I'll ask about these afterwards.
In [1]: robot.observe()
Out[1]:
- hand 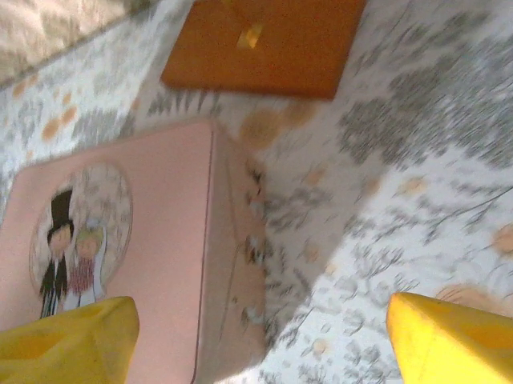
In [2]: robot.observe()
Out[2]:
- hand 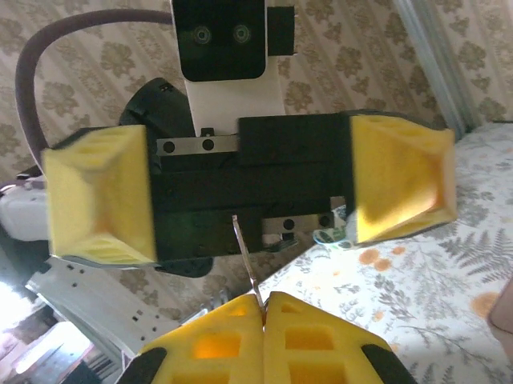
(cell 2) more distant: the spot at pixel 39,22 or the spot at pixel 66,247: the spot at pixel 39,22
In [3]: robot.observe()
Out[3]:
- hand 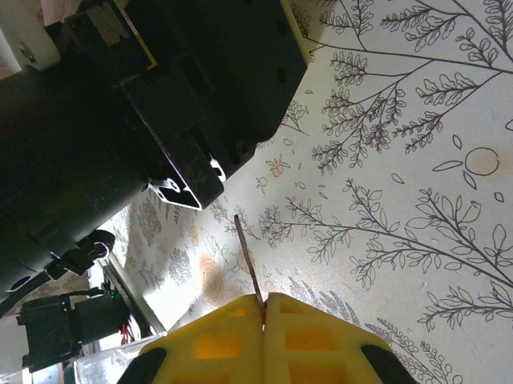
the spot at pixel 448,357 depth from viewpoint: 0.111 m
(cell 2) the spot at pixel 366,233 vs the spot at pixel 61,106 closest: the spot at pixel 366,233
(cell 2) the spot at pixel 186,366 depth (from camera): 0.058 m
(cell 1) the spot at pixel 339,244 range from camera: 0.239 m
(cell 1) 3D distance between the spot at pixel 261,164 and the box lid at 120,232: 0.132 m
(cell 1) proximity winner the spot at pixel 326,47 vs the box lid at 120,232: the box lid at 120,232
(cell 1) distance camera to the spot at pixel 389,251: 0.222 m
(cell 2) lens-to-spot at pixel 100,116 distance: 0.647 m
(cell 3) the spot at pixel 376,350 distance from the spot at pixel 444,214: 0.065 m
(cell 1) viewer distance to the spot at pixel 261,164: 0.288 m
